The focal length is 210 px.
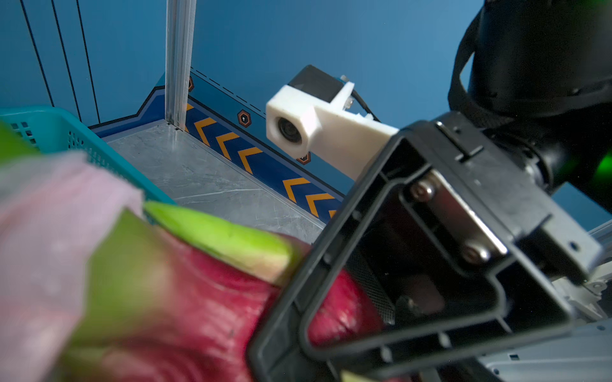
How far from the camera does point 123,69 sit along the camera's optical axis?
0.491 metres

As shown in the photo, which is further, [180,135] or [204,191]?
[180,135]

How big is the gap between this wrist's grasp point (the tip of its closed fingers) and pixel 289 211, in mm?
491

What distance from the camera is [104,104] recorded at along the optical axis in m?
0.491

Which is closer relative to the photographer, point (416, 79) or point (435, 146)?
point (435, 146)

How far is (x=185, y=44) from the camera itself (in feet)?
1.814

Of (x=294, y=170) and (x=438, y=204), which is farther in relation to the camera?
(x=294, y=170)

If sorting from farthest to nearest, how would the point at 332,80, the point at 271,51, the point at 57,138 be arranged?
1. the point at 271,51
2. the point at 57,138
3. the point at 332,80

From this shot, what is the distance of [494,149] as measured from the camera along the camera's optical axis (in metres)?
0.075

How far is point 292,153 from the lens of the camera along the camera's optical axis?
14.5 cm

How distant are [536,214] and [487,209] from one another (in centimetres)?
1.8

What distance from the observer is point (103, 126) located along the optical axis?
513 millimetres

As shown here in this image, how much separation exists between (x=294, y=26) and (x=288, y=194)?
41.0 centimetres

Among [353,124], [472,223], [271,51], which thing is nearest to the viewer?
[472,223]

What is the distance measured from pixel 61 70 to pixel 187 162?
260 millimetres

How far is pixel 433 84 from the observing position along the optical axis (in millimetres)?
423

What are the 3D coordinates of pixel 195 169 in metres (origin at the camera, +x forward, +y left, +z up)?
(0.547, 0.262, 0.042)

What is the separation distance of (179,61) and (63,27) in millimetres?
232

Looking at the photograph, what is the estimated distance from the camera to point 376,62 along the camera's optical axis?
439 mm

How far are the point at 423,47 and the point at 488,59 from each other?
0.374 metres

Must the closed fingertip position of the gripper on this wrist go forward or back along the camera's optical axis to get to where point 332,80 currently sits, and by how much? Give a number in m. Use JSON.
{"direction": "forward", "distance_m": 0.041}

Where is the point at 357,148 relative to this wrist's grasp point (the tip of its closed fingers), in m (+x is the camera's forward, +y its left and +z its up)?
(0.026, -0.034, 0.071)

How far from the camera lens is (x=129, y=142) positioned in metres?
0.518

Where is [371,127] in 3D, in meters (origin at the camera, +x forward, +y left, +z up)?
(0.111, -0.037, 0.029)

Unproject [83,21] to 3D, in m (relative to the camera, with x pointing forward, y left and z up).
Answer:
(0.386, 0.388, 0.281)

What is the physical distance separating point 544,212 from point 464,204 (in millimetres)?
28

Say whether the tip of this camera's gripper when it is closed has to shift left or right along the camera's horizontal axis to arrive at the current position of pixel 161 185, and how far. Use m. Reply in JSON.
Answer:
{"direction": "left", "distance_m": 0.302}
